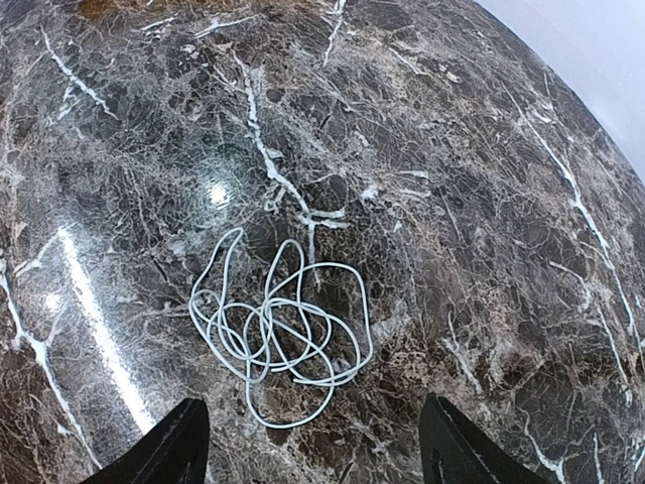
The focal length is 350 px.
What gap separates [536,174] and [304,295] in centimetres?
23.0

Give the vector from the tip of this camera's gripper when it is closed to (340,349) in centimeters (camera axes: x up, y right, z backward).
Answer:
(-1.3, 1.6, -11.1)

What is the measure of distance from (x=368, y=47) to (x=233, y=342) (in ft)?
0.930

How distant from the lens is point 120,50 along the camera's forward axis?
0.280 metres

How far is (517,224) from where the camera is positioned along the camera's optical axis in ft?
0.796

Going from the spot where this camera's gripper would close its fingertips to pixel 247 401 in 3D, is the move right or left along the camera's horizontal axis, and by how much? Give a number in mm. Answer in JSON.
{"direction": "left", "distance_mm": 39}

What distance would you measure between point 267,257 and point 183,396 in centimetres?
10.4

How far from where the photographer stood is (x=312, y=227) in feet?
0.753

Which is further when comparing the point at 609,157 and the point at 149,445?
the point at 609,157

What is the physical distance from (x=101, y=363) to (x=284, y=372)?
0.402ft

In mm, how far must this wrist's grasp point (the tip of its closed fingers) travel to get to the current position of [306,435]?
112

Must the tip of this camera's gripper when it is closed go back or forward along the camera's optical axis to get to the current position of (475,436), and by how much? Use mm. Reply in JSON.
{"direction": "back", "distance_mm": 25}

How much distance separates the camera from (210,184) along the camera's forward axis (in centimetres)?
23.5

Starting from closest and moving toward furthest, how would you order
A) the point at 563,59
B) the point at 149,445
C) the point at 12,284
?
the point at 149,445
the point at 12,284
the point at 563,59

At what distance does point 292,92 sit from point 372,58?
8.9 centimetres

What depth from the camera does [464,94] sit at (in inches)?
11.18

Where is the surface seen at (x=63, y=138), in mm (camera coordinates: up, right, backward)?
(92, -221, -242)

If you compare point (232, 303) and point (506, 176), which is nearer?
point (232, 303)

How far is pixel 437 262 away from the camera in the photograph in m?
0.227

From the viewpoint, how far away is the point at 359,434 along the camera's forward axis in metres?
0.188

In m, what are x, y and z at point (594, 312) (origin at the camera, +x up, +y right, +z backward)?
(-0.059, 0.239, -0.223)

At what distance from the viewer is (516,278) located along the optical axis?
22.8 cm

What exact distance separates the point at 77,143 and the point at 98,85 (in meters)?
0.070

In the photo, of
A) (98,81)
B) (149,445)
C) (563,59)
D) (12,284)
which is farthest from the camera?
(563,59)

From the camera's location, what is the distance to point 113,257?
0.212 m

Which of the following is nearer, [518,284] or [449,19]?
[518,284]

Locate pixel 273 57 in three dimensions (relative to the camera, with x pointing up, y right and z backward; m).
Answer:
(0.167, -0.036, -0.281)
